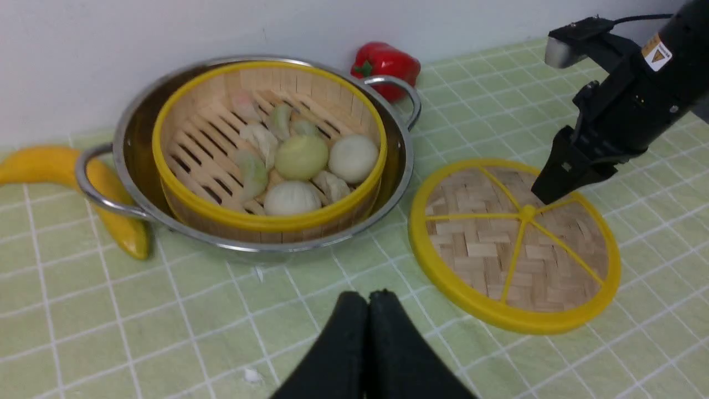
If an object sitting exactly at the photo's centre swapped places with the lid, which way would the lid move, right or left?
A: left
B: right
A: left
If only the right half of the picture were blacked out, would the lid be mostly blacked out too?
A: yes
B: no
A: yes
Imagine arms parked at each side of the frame. Which arm, right or left, would need to stretch more to reach the pot at (136, 169)?
A: right
B: left
A: right
